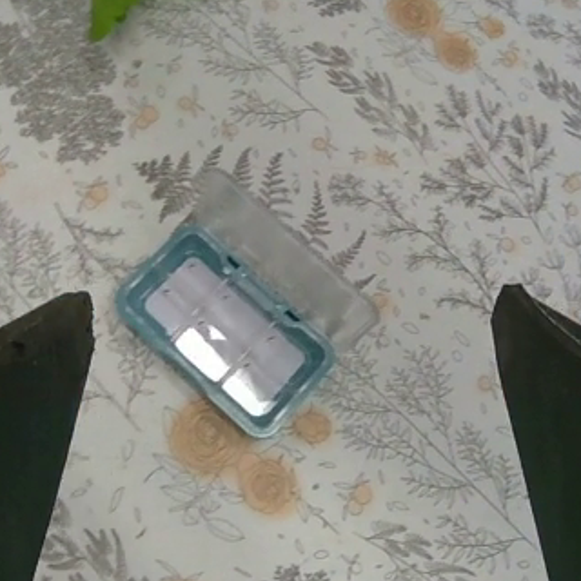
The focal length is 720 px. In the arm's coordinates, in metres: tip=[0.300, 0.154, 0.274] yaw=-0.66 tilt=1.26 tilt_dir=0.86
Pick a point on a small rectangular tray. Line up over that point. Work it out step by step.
Small rectangular tray: at (224, 333)
Where the gripper would land: (223, 430)
Offset right in the image ≈ -0.002 m
Offset up in the image ≈ 0.052 m
Image right, in the arm's axes = (cos(yaw), sin(yaw)) = (cos(-0.66), sin(-0.66)) = (0.790, -0.613)
Image up, in the arm's axes = (-sin(yaw), cos(yaw)) = (0.613, 0.790)
Move = offset right × image right + offset up × image up = -0.002 × (0.790, -0.613) + 0.052 × (0.613, 0.790) = (0.030, 0.042) m
Goal = tip + move = (0.300, 0.154) + (0.030, 0.042) = (0.330, 0.196) m
Length of the move = √(0.030² + 0.042²) = 0.052 m
Lined up before moving (within 0.02 m)? 0.052 ≥ 0.02, so no
